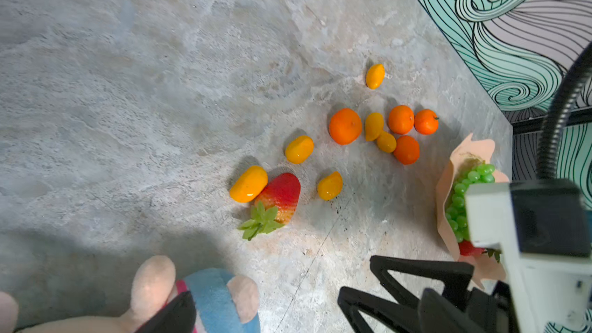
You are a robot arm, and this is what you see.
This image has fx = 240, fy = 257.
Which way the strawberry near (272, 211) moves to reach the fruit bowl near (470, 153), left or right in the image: right.
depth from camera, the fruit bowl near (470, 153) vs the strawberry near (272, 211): farther
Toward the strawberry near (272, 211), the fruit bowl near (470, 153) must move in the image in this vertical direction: down.
